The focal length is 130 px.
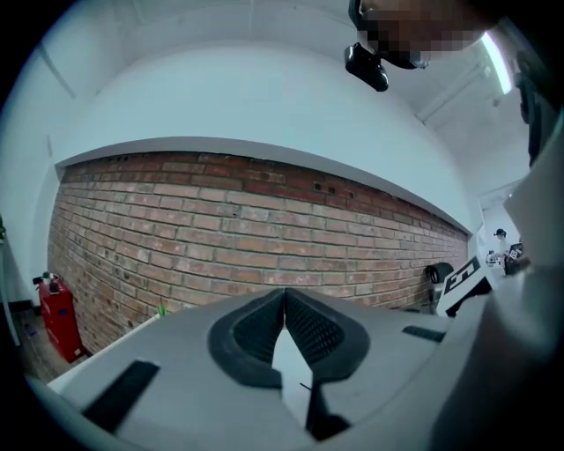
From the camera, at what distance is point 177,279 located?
1.315ft

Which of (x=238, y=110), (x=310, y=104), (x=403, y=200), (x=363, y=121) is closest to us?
(x=238, y=110)

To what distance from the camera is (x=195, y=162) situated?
492 millimetres

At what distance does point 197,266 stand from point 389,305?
0.961 m

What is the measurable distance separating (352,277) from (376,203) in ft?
1.373

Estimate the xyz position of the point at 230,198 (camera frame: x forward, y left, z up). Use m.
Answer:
(0.497, 0.208, 0.102)

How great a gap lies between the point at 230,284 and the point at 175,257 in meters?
0.235

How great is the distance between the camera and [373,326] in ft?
0.153

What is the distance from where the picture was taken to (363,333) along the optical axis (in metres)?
0.044

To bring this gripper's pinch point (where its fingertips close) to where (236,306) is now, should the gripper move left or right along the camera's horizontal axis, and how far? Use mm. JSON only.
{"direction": "left", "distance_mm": 37}

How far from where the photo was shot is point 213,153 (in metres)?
0.514

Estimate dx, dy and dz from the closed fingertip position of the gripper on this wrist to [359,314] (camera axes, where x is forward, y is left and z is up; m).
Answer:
(-0.051, -0.034, 0.003)

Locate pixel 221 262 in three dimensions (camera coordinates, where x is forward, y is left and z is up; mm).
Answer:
(449, 224, -137)

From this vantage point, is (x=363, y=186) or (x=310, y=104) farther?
(x=363, y=186)

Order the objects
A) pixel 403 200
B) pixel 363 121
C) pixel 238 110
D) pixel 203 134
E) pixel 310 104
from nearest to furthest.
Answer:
pixel 203 134 < pixel 238 110 < pixel 310 104 < pixel 363 121 < pixel 403 200

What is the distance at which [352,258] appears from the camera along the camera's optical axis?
55.2 cm

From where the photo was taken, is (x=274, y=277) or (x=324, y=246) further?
(x=324, y=246)

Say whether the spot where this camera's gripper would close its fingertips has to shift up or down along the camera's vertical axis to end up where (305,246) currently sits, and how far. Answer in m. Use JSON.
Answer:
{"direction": "down", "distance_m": 0.033}

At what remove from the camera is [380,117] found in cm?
64.0

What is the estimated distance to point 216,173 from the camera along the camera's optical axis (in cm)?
50.3

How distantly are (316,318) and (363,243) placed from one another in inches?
24.69

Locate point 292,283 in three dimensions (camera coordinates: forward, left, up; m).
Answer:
(0.483, -0.034, -0.225)

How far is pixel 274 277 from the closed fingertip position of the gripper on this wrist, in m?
0.394

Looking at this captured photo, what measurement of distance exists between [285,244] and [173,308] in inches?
20.29

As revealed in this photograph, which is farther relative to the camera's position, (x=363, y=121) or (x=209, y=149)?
(x=363, y=121)

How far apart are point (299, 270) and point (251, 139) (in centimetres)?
51.1

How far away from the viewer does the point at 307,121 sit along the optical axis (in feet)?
1.549
